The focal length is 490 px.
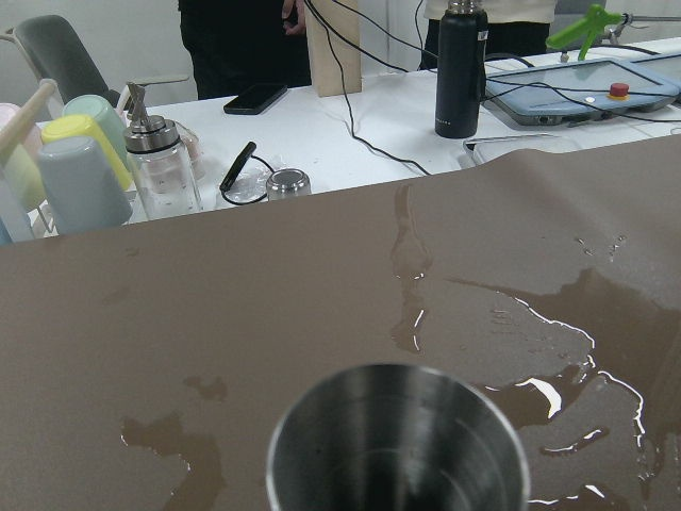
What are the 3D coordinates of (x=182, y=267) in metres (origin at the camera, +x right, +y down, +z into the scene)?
(-0.127, 0.007, 0.398)

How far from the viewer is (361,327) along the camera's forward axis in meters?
0.330

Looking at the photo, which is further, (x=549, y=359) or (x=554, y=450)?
(x=549, y=359)

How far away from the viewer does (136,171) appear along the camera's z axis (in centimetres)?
48.7

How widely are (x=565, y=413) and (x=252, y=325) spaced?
199 millimetres

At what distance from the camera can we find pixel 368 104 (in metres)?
0.978

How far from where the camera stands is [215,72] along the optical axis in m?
1.310

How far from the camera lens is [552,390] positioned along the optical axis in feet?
0.918

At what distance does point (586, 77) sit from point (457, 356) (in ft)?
2.778

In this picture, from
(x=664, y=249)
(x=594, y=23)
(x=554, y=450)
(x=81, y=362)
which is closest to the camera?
(x=554, y=450)

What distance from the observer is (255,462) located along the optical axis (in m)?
0.255

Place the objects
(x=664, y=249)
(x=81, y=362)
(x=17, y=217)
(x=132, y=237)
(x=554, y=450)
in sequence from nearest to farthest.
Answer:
1. (x=554, y=450)
2. (x=81, y=362)
3. (x=664, y=249)
4. (x=132, y=237)
5. (x=17, y=217)

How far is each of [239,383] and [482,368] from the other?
5.73 inches

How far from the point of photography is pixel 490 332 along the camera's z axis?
0.319m

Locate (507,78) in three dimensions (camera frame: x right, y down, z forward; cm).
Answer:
(32.4, -35.2, 96.7)

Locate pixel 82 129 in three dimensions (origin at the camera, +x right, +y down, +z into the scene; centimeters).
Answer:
(-27.0, -13.5, 51.6)

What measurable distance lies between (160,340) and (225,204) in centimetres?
37.8

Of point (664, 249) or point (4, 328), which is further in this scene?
point (664, 249)

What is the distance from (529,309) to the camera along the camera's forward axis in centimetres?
33.4

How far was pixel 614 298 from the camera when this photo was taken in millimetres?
337

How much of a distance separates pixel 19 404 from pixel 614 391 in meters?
0.347

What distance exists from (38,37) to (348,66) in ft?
2.823

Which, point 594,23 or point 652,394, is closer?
point 652,394
